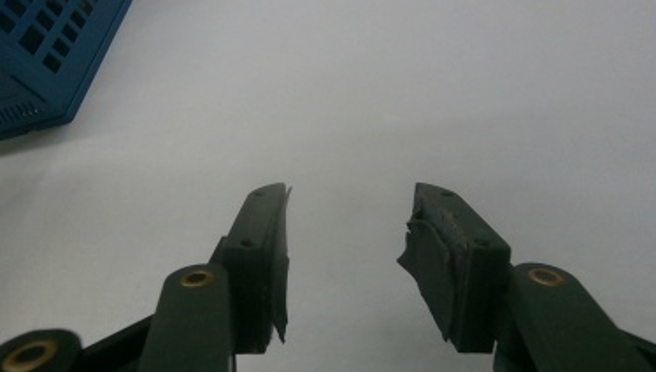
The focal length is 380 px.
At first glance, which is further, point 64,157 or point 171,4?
point 171,4

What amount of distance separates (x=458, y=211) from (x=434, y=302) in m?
0.022

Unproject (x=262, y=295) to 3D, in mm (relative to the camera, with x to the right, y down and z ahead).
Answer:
(-13, 22, 74)

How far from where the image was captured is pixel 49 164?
0.260 metres

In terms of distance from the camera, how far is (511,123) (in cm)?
16.4

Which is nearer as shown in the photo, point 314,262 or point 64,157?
point 314,262

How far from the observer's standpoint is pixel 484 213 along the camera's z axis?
0.148 meters

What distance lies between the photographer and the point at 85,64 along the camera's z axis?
29.7 centimetres

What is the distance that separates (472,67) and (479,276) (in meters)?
0.141

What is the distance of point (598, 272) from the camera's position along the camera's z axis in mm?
126

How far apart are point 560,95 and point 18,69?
320 mm

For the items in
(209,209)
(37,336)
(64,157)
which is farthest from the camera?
(64,157)

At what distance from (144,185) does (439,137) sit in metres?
0.164

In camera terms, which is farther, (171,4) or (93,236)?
(171,4)

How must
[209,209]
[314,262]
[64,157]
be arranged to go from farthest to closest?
[64,157], [209,209], [314,262]

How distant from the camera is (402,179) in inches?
6.56

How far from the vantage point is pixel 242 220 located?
8.5 centimetres

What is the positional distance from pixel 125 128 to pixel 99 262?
0.097 meters

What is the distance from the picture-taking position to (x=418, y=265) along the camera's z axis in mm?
98

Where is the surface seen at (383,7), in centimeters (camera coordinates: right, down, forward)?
(3.3, -10.7, 23.0)

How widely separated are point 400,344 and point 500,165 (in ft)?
0.264

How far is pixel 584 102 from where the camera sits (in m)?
0.158

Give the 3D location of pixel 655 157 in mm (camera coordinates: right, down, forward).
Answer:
(116, -10, 139)
